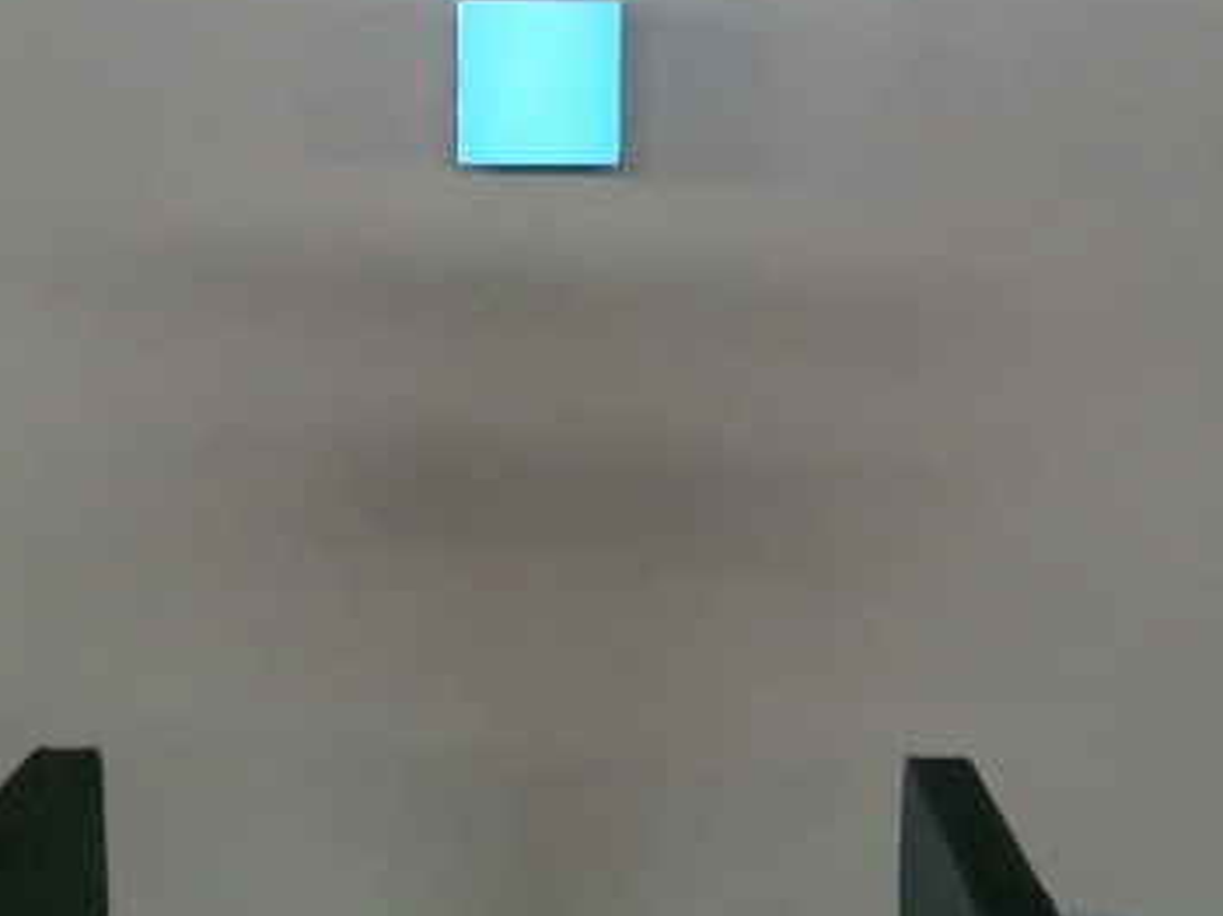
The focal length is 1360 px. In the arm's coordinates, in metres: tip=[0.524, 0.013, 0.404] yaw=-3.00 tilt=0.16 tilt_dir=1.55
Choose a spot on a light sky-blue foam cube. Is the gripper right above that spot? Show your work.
Light sky-blue foam cube: pixel (539, 61)
Where the gripper would land: (593, 180)
Offset right in the image ≈ -0.018 m
Offset up in the image ≈ 0.054 m
Image right, in the arm's axes = (cos(yaw), sin(yaw)) = (cos(-3.00), sin(-3.00)) = (-0.990, -0.141)
Image up, in the arm's axes = (-sin(yaw), cos(yaw)) = (0.141, -0.990)
Move = offset right × image right + offset up × image up = -0.018 × (-0.990, -0.141) + 0.054 × (0.141, -0.990) = (0.025, -0.051) m
Target = tip + move = (0.524, 0.013) + (0.025, -0.051) = (0.549, -0.038) m
Distance to move = √(0.025² + (-0.051)²) = 0.057 m
Lined up (within 0.02 m)? 0.057 ≥ 0.02, so no
